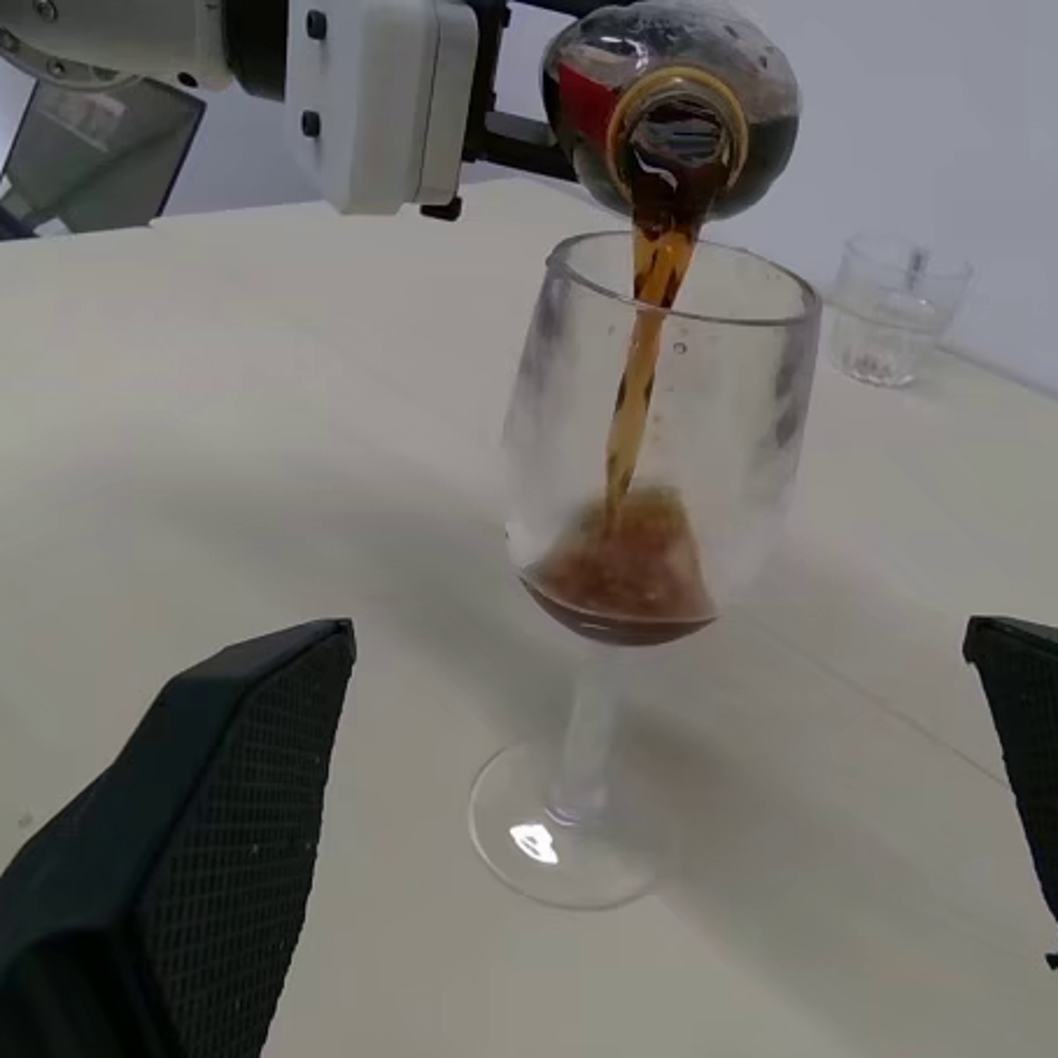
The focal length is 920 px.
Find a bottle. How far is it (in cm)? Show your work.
Pixel: (681, 80)
Edges: (546, 109), (800, 109)
Apparent span = 800 - 546 = 254 px
Actual span ≈ 5.4 cm
Distance = focal length · actual span / apparent span = 920 · 5.4 / 254 = 19.6 cm
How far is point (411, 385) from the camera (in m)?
0.54
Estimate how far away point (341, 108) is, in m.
0.20
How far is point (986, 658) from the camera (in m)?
0.10
